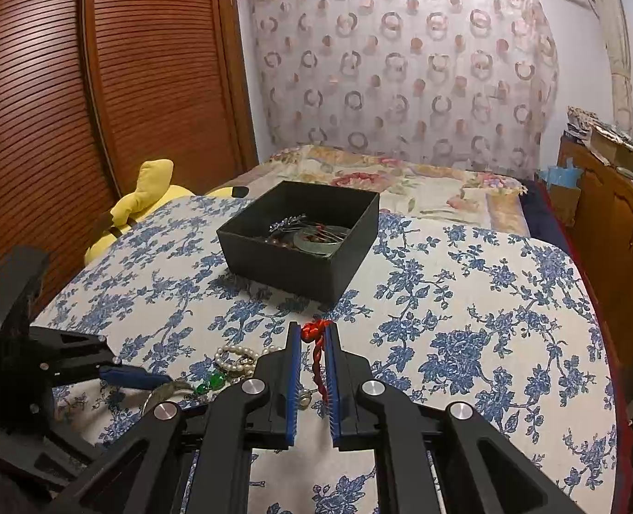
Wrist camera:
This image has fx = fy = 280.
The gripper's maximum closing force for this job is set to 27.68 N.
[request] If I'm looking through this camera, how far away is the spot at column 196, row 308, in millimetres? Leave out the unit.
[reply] 269
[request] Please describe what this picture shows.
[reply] A black gripper is positioned over a patterned cloth in a bedroom, with beaded jewellery near its jaws and an open box beyond them.
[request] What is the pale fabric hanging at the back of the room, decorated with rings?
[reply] A curtain
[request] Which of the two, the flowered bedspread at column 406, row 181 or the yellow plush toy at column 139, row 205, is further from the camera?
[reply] flowered bedspread
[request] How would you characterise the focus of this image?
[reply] Generally sharp
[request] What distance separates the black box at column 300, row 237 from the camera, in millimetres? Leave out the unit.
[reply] 306
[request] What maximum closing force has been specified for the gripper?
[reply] 27.68 N
